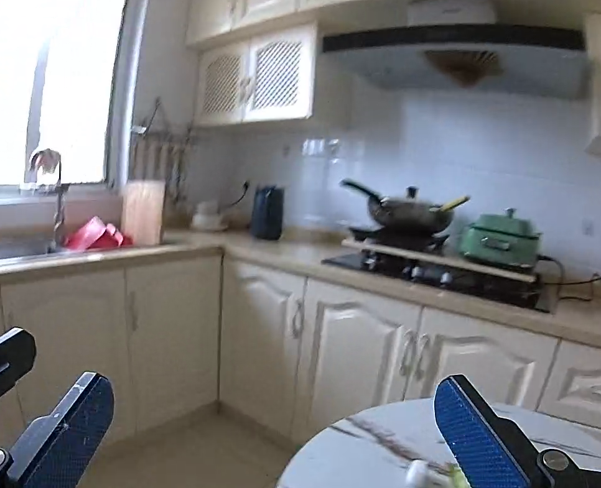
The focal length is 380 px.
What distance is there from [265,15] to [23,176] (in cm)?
122.7

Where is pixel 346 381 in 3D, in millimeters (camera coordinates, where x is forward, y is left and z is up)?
(1193, -155, -443)

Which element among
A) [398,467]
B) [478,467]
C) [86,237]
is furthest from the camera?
[86,237]

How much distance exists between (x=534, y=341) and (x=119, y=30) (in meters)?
2.11

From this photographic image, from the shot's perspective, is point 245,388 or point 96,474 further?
point 245,388

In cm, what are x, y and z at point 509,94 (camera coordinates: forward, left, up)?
(128.6, -83.0, 59.6)

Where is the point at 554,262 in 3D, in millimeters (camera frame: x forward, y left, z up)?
(1229, -963, -52)

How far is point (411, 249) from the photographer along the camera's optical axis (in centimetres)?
116.2

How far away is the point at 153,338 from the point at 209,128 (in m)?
1.14

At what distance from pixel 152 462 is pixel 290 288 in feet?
2.85

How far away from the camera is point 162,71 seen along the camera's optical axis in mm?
1671

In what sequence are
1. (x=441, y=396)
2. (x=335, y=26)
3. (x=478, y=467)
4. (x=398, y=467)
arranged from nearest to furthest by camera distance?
(x=478, y=467)
(x=441, y=396)
(x=398, y=467)
(x=335, y=26)

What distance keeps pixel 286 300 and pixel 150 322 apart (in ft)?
1.56

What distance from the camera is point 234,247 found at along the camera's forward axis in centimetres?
145.1

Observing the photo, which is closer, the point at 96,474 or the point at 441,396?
the point at 441,396

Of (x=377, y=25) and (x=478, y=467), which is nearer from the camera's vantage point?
(x=478, y=467)

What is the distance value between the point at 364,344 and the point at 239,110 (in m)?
1.17

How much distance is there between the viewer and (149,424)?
129.7 cm

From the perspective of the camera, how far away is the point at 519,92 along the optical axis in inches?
48.51

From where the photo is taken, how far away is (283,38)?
1.52 metres

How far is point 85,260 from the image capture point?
39.85 inches

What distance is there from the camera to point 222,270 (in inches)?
58.42

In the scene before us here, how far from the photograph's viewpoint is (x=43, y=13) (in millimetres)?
1213
